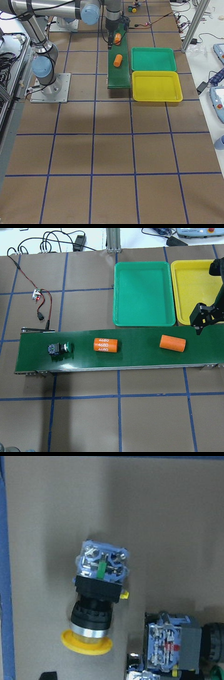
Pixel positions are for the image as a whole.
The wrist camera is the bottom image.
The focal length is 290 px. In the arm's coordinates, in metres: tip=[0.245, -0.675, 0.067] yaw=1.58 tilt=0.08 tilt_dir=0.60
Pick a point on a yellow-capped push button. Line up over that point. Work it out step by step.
Yellow-capped push button: pixel (98, 600)
Spot straight below the gripper: (132, 625)
Offset right in the picture: about -0.027 m
Offset up in the picture: about 0.030 m
Picture right, in the arm's axes = (cos(yaw), sin(yaw)) = (cos(1.58), sin(1.58)) = (-0.009, 1.000)
Picture up, in the arm's axes = (-sin(yaw), cos(yaw)) = (-1.000, -0.009)
Move = offset right * picture right + offset up * picture up = -0.027 * (-0.009, 1.000) + 0.030 * (-1.000, -0.009) = (-0.030, -0.027) m
Target = tip + move = (0.245, -0.675) + (-0.030, -0.027) = (0.215, -0.702) m
Distance to move = sqrt((-0.030)^2 + (-0.027)^2) = 0.040 m
Lined up already (within 0.02 m)? 0.040 >= 0.02, so no
